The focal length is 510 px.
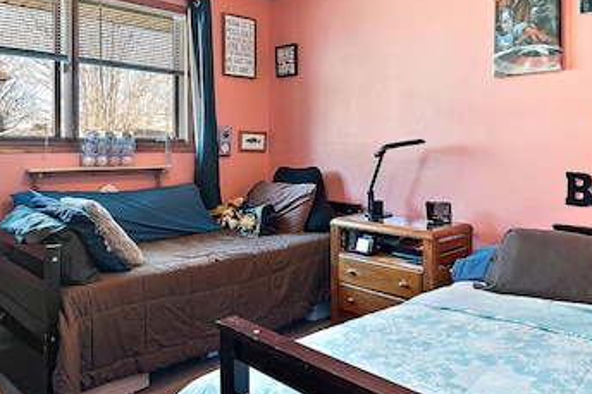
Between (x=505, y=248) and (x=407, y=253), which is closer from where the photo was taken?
(x=505, y=248)

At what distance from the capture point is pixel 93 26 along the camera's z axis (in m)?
3.46

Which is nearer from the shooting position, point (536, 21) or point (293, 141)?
point (536, 21)

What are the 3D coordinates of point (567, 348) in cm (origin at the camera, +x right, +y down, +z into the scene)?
(84, 46, 156)

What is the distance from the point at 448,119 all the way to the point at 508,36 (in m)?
0.60

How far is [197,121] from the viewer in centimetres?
387

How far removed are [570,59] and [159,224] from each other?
8.58 ft

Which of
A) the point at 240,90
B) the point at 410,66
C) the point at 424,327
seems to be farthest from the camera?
the point at 240,90

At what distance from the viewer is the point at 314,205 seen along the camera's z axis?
366 cm

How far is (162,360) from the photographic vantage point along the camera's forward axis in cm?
260

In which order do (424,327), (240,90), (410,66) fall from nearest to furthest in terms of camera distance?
(424,327), (410,66), (240,90)

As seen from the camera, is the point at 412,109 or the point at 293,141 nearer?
the point at 412,109

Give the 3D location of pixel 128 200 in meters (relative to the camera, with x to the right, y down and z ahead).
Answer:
(-1.07, 0.01, 3.39)

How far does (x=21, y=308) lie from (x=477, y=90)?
2633 millimetres

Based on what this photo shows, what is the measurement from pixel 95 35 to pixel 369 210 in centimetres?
216

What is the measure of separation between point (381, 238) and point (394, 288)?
378 millimetres

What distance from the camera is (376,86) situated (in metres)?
3.51

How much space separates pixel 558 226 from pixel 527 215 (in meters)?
0.19

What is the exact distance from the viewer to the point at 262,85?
433 centimetres

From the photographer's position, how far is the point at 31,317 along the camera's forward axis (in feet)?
7.91

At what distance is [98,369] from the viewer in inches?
94.0

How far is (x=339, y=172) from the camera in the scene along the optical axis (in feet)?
12.6

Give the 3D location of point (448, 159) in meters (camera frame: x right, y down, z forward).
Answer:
(0.95, -0.24, 3.12)
